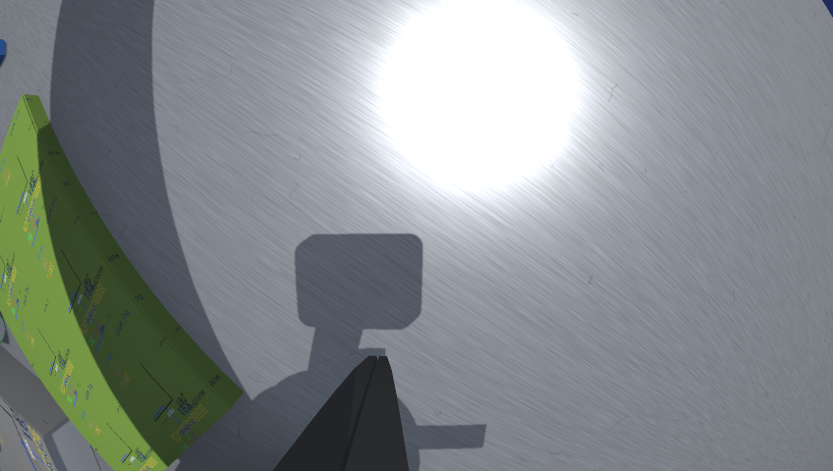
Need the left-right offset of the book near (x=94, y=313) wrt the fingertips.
Left 12.6 cm.
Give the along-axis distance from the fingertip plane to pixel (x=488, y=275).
0.9 cm.
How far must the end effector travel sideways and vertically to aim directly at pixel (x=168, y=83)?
Left 8.2 cm and up 10.0 cm.
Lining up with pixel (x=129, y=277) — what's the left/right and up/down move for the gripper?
Left 10.3 cm and up 2.6 cm.
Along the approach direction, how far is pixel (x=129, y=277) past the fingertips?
0.8 cm.
